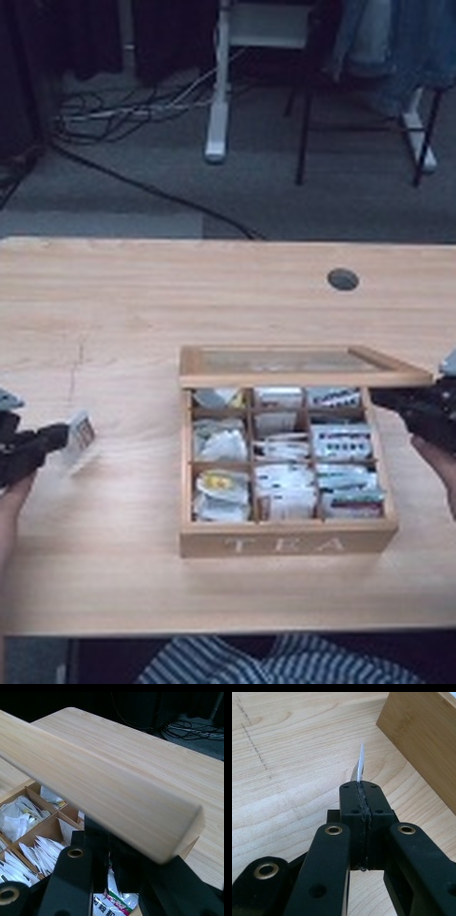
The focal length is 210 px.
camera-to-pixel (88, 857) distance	6.9 cm
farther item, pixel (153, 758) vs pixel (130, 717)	pixel (130, 717)
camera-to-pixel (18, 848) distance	21.9 cm
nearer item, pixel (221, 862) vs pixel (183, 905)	pixel (183, 905)
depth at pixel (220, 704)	198.9 cm
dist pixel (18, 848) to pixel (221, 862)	27.1 cm
